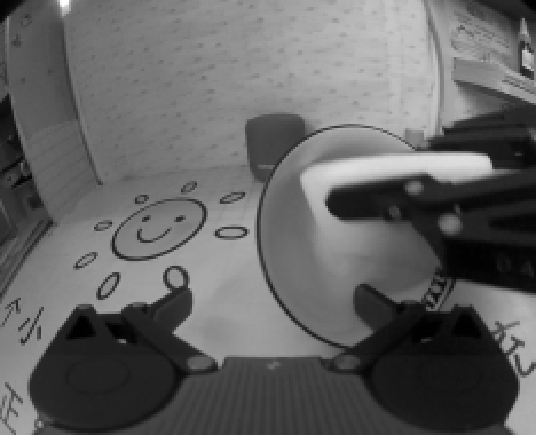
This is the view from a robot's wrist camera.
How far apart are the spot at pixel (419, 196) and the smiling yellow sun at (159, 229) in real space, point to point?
roughly 24.9 centimetres
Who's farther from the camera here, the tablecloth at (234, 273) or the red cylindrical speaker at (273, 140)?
the red cylindrical speaker
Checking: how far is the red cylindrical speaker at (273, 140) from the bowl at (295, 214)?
roughly 17.6 centimetres
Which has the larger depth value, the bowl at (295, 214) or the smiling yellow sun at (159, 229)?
the smiling yellow sun
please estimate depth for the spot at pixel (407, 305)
roughly 8.2 centimetres
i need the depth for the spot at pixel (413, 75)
roughly 25.2 centimetres
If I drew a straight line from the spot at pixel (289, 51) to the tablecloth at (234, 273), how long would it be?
roughly 27.8 centimetres
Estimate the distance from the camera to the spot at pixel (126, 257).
roughly 21.6 centimetres
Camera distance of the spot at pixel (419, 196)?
roughly 7.4 centimetres
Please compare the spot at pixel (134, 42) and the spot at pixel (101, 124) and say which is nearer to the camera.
the spot at pixel (134, 42)
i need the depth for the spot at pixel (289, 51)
roughly 26.3 centimetres
